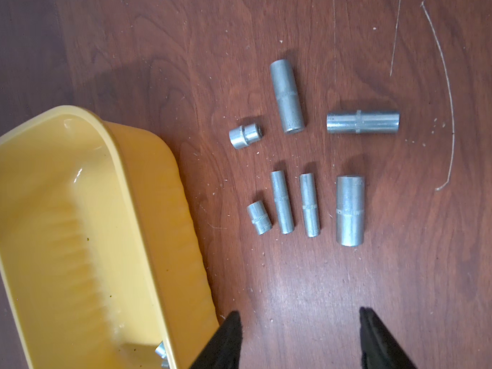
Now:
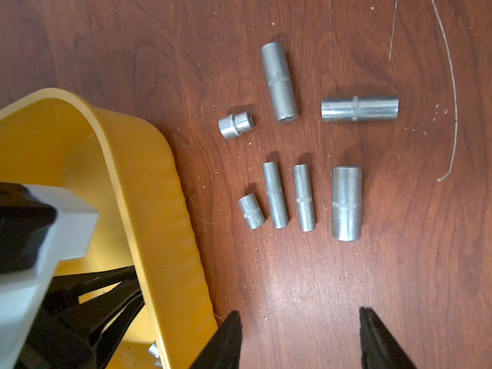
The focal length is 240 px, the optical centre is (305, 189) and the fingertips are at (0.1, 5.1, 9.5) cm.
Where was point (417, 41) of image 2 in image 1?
[416, 59]
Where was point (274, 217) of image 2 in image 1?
[281, 222]
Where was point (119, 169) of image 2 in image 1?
[128, 179]
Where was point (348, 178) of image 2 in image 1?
[352, 187]
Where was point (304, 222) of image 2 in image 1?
[309, 228]
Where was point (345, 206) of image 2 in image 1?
[348, 213]
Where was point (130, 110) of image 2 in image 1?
[143, 121]
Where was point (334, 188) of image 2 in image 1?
[338, 196]
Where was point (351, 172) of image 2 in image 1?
[355, 182]
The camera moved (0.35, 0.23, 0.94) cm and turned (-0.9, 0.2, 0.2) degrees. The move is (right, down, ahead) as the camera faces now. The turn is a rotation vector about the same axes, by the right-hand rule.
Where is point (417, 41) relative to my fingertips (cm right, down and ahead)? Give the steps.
Match in image 1: (416, 59)
Lens distortion: small
Without the rotation = (416, 59) rotated by (0.9, -0.2, -0.2) degrees = (415, 54)
Parallax in y = 54 - 41 = 13 px
Pixels from centre = 54 - 189 = -135 px
Depth = (focal length * move down - pixels from centre * move ahead) / parallax = (240 * 0.23 - (-135) * 0.94) / 13 = (55.2 - (-126.9)) / 13 = 182.1 / 13 = 14.0 cm
Right of the camera ~ 6.6 cm
Down from the camera ~ -8.1 cm
Offset = (right, down, depth) - fingertips = (6.6, -8.1, 14.0) - (0.1, 5.1, 9.5) = (6.5, -13.2, 4.5) cm
Is that point where the fingertips would close? no
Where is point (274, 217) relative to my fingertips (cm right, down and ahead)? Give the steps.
Match in image 1: (281, 222)
Lens distortion: small
Without the rotation = (281, 222) rotated by (0.9, -0.2, -0.2) degrees = (280, 218)
Parallax in x = 280 - 274 = 6 px, too small to triangulate
Depth ~ 17.9 cm
Right of the camera ~ -2.3 cm
Down from the camera ~ 1.9 cm
Offset = (right, down, depth) - fingertips = (-2.3, 1.9, 17.9) - (0.1, 5.1, 9.5) = (-2.4, -3.2, 8.4) cm
Is that point where the fingertips would close? no
